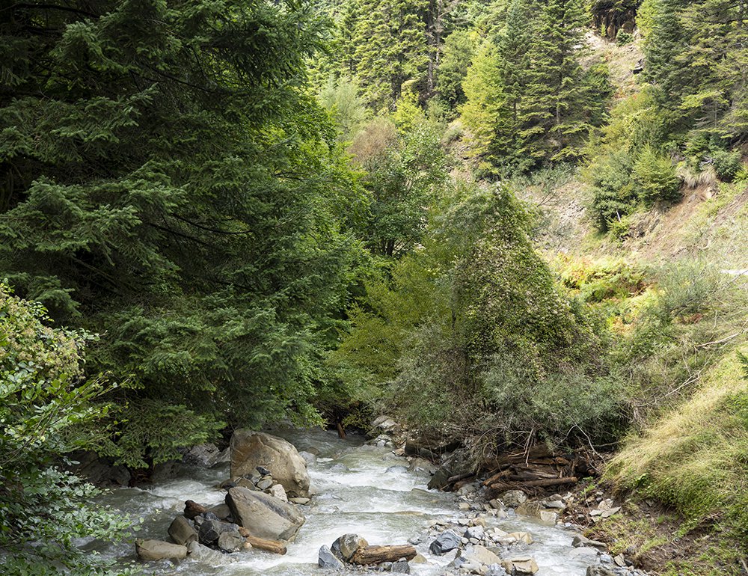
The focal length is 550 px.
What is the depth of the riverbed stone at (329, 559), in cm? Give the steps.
Edges: (322, 545), (342, 568)
True span ≈ 36.0 cm
Span in the image = √((342 − 322)² + (568 − 545)²) = 30 px
Distance = focal length × true span / span in the image = 550 × 36.0 / 30 = 660.0 cm
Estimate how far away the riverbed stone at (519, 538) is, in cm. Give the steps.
Edges: (507, 534), (533, 539)
True span ≈ 35.2 cm
Span in the image = √((533 − 507)² + (539 − 534)²) = 26 px
Distance = focal length × true span / span in the image = 550 × 35.2 / 26 = 744.6 cm
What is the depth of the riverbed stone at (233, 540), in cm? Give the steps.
Edges: (217, 541), (245, 541)
True span ≈ 34.6 cm
Span in the image = 245 − 217 = 28 px
Distance = focal length × true span / span in the image = 550 × 34.6 / 28 = 679.6 cm
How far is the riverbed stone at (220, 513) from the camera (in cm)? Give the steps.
Edges: (209, 511), (230, 511)
True span ≈ 29.9 cm
Span in the image = 230 − 209 = 21 px
Distance = focal length × true span / span in the image = 550 × 29.9 / 21 = 783.1 cm
